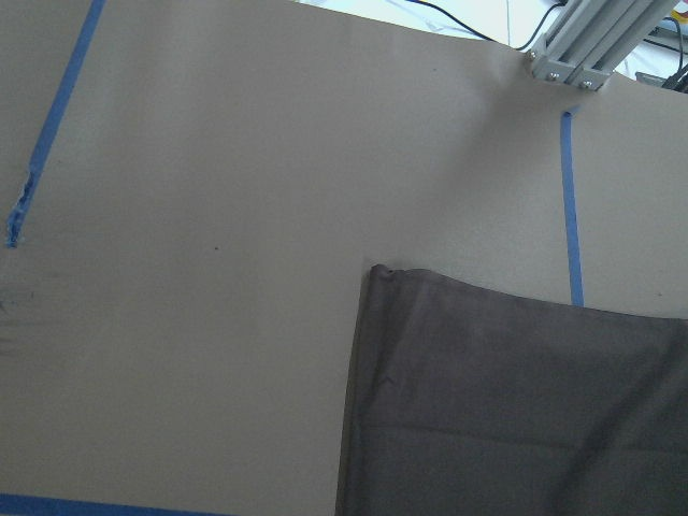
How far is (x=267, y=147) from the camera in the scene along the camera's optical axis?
37.7cm

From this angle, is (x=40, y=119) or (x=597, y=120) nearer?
(x=40, y=119)

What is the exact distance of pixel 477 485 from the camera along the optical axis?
31.6 cm

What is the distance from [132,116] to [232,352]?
0.621ft

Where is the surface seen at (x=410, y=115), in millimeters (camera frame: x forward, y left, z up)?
(412, -54, 120)

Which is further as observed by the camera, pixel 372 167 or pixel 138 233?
pixel 372 167

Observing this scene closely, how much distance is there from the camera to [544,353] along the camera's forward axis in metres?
0.358

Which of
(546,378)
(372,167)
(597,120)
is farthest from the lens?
(597,120)

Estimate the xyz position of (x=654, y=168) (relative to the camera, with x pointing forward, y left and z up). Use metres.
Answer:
(0.440, -0.273, 0.082)

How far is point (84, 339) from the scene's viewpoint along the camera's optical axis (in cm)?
30.6

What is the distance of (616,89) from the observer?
46.5 centimetres

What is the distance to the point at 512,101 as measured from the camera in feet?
1.433

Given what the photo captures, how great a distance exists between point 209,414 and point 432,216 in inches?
8.33

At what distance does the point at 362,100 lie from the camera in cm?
40.9

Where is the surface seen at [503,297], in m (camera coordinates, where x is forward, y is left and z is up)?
(0.368, -0.117, -0.027)

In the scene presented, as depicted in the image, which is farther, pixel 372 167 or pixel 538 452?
pixel 372 167

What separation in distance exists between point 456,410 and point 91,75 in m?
0.355

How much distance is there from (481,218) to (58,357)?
30.6 cm

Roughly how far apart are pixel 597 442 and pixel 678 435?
0.066 meters

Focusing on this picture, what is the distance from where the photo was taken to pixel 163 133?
0.365 m

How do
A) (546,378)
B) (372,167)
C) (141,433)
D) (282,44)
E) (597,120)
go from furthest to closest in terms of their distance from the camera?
(597,120) → (282,44) → (372,167) → (546,378) → (141,433)

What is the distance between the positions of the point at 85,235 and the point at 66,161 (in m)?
0.058

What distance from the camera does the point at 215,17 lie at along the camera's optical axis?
410 mm
